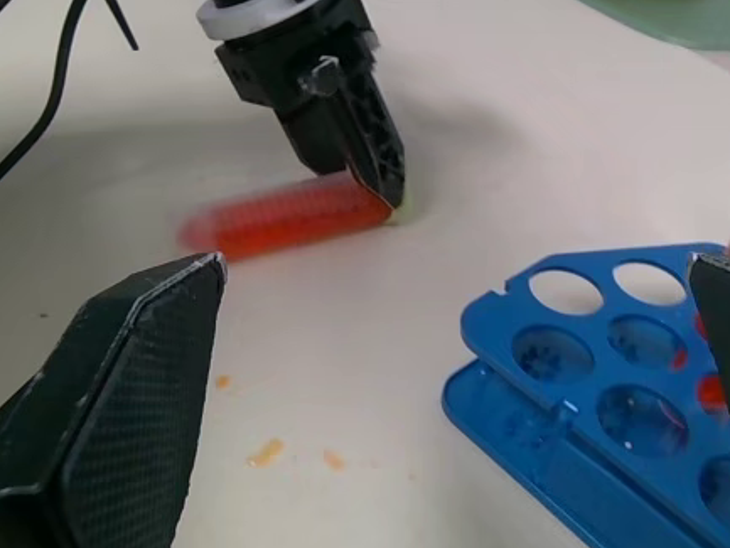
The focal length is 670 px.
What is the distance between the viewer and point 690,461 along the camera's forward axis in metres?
0.19

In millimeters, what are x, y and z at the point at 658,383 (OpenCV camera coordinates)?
(94, 35, 209)

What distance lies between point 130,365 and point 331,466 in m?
0.18

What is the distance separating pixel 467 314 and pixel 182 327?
160mm

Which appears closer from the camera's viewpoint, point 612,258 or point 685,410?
point 685,410

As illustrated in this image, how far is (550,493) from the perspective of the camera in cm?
21.6

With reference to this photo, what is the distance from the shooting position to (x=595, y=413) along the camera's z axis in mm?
199

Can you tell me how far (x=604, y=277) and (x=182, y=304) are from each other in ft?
0.66

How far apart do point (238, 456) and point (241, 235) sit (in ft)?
0.33

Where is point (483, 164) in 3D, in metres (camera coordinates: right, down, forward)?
(0.070, -0.065, 0.388)

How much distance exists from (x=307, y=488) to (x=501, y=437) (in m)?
0.07

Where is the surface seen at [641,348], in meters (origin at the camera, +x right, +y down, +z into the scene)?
(0.098, 0.026, 0.231)

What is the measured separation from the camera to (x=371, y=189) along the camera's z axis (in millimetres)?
315

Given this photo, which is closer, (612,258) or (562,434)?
(562,434)

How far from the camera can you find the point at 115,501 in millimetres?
66

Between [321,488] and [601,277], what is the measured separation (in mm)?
127

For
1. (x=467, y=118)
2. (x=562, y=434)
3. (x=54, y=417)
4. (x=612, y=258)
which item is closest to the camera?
(x=54, y=417)

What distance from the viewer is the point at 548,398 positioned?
0.20 m

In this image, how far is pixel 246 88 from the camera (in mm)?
302

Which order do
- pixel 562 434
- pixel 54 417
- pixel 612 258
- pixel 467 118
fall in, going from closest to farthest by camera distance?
pixel 54 417, pixel 562 434, pixel 612 258, pixel 467 118

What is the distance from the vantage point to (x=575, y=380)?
0.22m

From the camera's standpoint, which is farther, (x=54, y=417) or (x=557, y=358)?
(x=557, y=358)

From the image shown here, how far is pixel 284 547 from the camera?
0.21 metres
